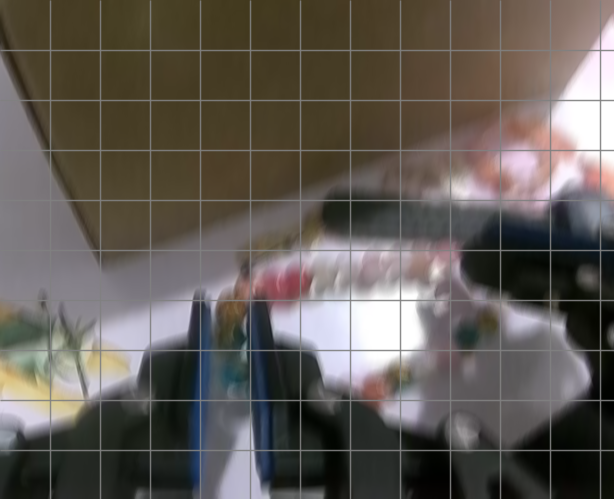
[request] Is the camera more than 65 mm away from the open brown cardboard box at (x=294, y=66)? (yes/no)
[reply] yes
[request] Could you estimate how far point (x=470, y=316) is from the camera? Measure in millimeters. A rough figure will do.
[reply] It's roughly 161 mm from the lens.
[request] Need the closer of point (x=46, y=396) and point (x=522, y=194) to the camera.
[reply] Point (x=46, y=396), by the look of it.
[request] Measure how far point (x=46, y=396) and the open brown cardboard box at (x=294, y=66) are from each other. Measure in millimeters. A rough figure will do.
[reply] Just about 125 mm.
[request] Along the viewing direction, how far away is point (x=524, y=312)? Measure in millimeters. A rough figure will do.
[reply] The camera is 166 mm from point (x=524, y=312).
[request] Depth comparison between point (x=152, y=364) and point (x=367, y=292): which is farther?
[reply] That would be point (x=367, y=292).
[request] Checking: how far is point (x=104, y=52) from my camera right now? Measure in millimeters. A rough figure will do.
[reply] 73 mm.
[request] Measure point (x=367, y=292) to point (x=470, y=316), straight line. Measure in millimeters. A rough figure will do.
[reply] My estimate is 43 mm.
